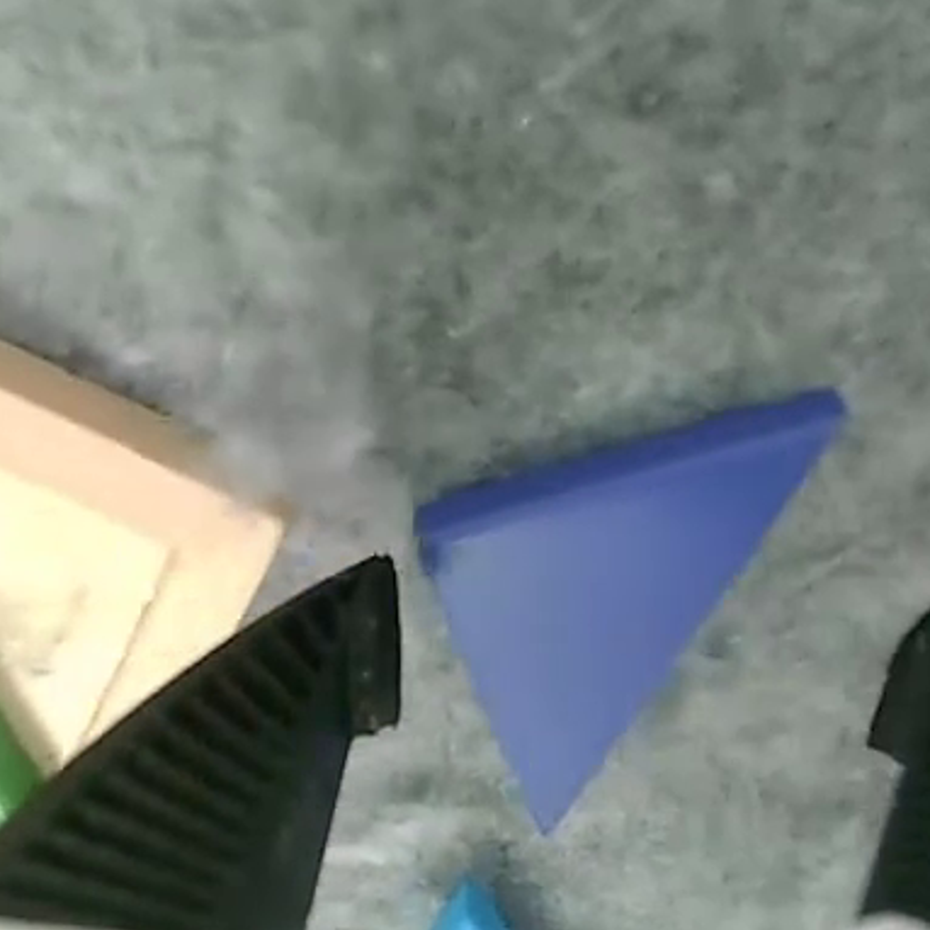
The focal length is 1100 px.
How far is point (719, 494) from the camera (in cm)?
12.1
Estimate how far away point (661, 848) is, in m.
0.152
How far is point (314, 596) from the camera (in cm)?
11.5
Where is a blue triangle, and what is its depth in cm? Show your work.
Pixel: (579, 571)
Edges: (511, 477), (701, 620)
Size in the image = sqrt((701 - 511)**2 + (620 - 477)**2) = 238 px
Real size ~ 2.8 cm
Depth = focal length * real size / size in the image = 1100 * 2.8 / 238 = 12.9 cm
